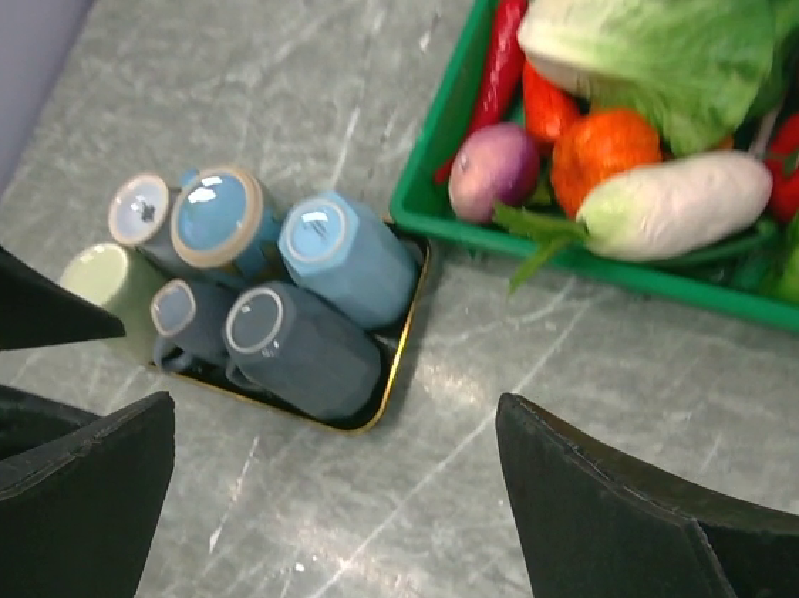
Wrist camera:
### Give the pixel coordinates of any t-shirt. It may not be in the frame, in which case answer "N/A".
N/A

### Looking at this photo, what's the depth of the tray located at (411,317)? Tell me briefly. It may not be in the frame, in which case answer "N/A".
44.2 centimetres.

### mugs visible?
yes

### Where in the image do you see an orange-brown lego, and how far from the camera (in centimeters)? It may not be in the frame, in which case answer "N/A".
N/A

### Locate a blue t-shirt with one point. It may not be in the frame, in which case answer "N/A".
N/A

